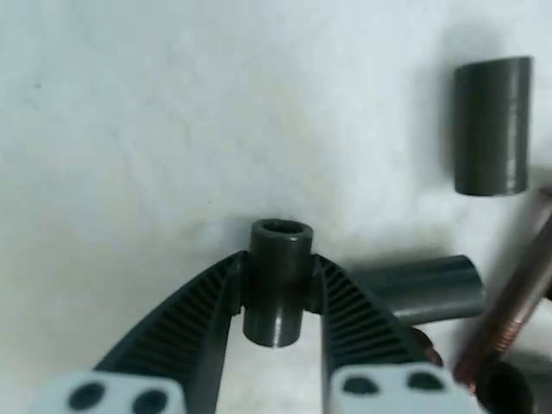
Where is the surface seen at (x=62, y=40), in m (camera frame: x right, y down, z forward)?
(-0.068, -0.051, 0.119)

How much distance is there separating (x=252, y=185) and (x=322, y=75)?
0.041 metres

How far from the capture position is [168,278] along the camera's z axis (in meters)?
0.137

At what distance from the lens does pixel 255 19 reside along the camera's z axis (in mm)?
116

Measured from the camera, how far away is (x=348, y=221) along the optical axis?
13.1cm

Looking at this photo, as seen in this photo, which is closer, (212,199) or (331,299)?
(331,299)

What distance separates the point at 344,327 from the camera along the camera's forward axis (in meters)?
0.095

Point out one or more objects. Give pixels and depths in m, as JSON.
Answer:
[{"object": "dark sleeve", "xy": [276, 298], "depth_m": 0.119}, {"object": "bolts", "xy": [508, 315], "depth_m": 0.130}]

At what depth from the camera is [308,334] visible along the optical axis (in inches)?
5.69

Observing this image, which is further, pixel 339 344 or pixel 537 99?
pixel 537 99

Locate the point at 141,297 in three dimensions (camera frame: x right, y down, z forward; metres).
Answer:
(-0.051, 0.032, 0.140)

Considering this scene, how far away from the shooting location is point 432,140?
0.406 ft

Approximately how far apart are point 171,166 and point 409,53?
0.270 feet

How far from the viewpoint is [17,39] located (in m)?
0.119

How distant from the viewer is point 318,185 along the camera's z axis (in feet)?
0.421

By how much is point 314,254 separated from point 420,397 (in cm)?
6.6

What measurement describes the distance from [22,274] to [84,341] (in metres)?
0.033

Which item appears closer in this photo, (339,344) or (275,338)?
(339,344)
